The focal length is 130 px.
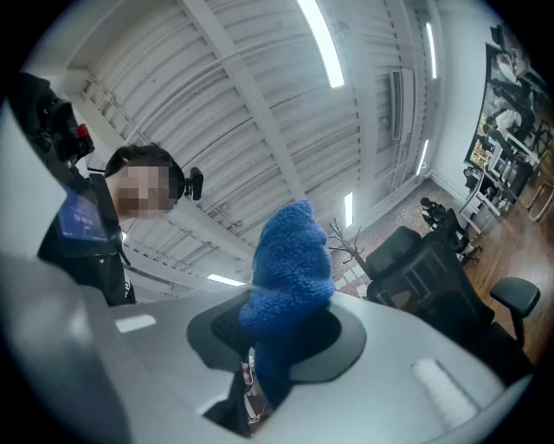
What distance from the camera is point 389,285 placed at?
1.707 ft

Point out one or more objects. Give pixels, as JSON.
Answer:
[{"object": "chair", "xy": [433, 278]}, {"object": "cloth", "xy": [290, 269]}]

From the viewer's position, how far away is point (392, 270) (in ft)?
1.773

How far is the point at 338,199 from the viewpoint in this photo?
2.823 metres

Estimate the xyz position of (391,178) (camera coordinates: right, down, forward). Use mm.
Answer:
(2936, -1100, 2685)

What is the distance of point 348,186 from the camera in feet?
8.770

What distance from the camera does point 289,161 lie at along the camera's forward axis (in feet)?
5.229

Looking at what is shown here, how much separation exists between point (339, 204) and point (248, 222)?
211.3 cm

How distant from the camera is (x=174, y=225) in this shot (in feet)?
6.057

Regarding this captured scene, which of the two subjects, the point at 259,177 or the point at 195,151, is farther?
the point at 259,177

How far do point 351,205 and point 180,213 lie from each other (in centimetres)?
273.3

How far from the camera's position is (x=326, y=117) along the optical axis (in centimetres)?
152.9

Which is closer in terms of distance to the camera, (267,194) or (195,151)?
(195,151)

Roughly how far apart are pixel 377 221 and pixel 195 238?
14.634 feet

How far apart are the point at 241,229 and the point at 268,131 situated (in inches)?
69.53

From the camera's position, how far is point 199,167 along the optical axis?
1.455m

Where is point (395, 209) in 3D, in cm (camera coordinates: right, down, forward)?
(335.0, -32.2, 302.3)

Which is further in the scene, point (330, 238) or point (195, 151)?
point (330, 238)
